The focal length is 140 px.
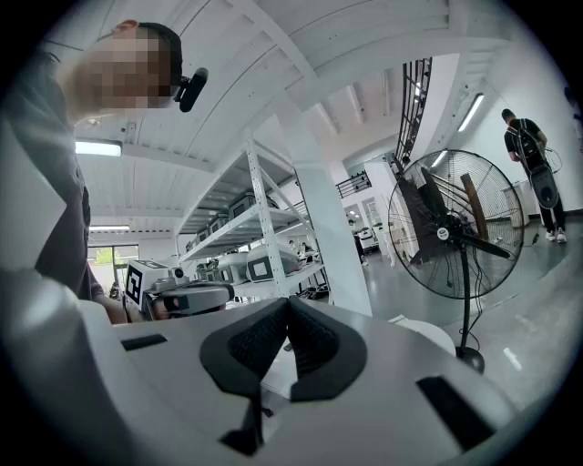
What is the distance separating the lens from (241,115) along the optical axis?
1.357 metres

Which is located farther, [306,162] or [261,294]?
[306,162]

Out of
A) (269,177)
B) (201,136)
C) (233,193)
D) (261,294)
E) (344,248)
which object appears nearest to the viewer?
(261,294)

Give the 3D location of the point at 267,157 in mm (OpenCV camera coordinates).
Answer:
(-182, -541, 955)

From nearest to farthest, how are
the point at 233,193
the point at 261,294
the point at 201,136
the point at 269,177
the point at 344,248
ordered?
the point at 261,294, the point at 269,177, the point at 344,248, the point at 233,193, the point at 201,136

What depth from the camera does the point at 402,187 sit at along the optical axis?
7.630ft

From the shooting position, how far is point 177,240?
1.787m

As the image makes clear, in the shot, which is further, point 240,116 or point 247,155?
point 240,116

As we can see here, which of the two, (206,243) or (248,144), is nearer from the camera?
(248,144)

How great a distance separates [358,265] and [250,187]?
1.110m

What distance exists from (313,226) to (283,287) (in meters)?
0.532

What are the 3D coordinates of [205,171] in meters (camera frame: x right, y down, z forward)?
(-1.344, -0.897, 1.848)

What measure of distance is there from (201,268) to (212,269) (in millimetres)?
389

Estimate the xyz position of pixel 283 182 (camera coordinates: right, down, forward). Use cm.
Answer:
(-7.9, -46.7, 133.4)

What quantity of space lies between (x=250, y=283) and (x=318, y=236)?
602 millimetres

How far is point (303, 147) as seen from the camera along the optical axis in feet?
3.523

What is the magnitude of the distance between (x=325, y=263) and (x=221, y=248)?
120.7 cm

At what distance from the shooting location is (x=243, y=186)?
1.154m

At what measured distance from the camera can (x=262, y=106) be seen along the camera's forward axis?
51.94 inches

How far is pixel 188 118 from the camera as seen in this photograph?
3.689ft

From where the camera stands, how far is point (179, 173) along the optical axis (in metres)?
1.891

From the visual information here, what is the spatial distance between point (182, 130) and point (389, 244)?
4149 millimetres

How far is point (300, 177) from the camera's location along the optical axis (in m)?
1.073
